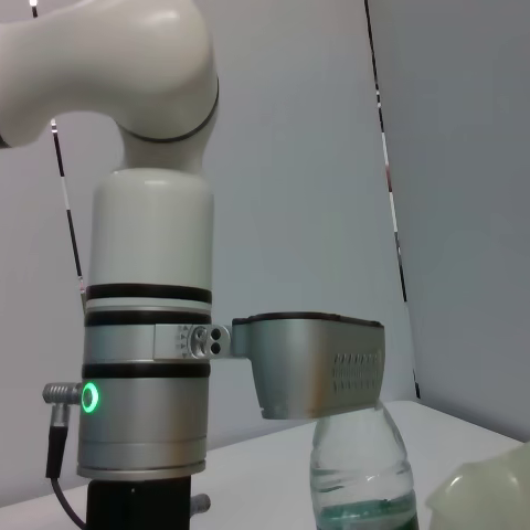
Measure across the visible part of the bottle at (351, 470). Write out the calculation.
Real size ≈ 5.7 cm
Endpoints: (310, 475), (410, 465)
Size in pixels = sqrt((410 - 310)^2 + (475 - 465)^2) = 100 px
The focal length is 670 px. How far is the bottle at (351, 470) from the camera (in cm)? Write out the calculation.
Depth = focal length * real size / size in pixels = 670 * 5.7 / 100 = 38.2 cm
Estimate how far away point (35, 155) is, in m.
0.74
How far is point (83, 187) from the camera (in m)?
0.76
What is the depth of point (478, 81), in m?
0.69
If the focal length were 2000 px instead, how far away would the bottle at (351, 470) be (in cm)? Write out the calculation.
Depth = focal length * real size / size in pixels = 2000 * 5.7 / 100 = 114.0 cm
